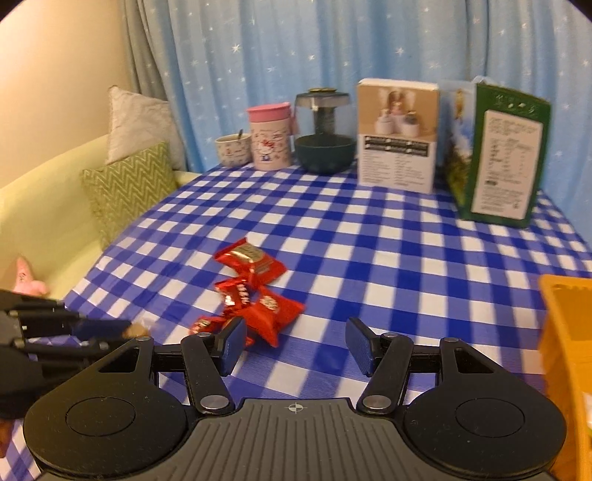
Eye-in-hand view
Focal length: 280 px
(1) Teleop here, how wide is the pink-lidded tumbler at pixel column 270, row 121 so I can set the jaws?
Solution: 83 mm
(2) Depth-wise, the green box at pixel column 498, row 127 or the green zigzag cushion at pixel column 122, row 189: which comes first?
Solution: the green box
